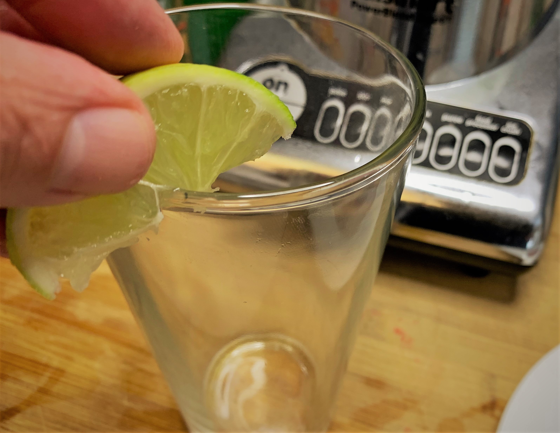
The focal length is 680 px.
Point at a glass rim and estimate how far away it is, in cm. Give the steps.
Location: (318, 186)
Endpoints: (168, 209), (415, 70)
Apparent size = √((415 - 168)² + (209 - 70)²) = 283 px
Physical size ≈ 7.3 cm
Distance = focal length × physical size / apparent size = 680 × 7.3 / 283 = 17.5 cm
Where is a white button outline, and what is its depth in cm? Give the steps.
Location: (484, 155)
Endpoints: (468, 176), (480, 130)
Apparent size = √((480 - 468)² + (176 - 130)²) = 48 px
Physical size ≈ 2.1 cm
Distance = focal length × physical size / apparent size = 680 × 2.1 / 48 = 29.8 cm
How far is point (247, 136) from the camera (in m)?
0.21
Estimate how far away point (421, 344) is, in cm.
27.8
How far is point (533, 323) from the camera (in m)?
0.28
